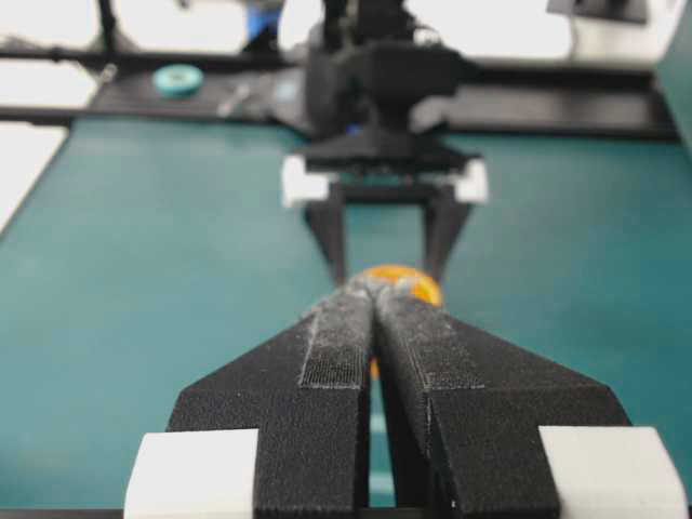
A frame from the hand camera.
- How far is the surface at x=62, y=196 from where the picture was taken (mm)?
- 645 mm.
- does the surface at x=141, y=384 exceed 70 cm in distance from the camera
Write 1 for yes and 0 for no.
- 0
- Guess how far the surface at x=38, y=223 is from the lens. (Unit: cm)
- 61.2 cm.
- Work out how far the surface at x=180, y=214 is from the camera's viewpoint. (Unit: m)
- 0.632 m.
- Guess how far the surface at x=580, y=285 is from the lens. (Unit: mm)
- 584 mm.
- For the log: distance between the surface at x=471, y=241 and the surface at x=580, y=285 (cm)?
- 9.9 cm.
